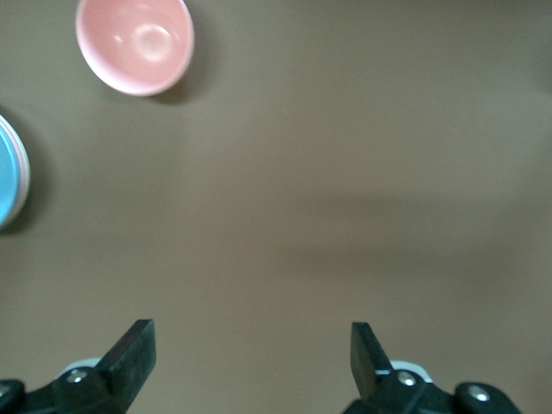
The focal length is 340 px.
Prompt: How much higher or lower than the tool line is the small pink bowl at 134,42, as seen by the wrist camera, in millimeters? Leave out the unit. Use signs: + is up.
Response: 244

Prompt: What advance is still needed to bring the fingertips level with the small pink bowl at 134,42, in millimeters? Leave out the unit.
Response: 302

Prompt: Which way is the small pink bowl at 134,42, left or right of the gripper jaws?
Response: left

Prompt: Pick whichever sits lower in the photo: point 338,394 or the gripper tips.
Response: point 338,394

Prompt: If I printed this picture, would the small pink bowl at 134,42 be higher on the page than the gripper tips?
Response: yes

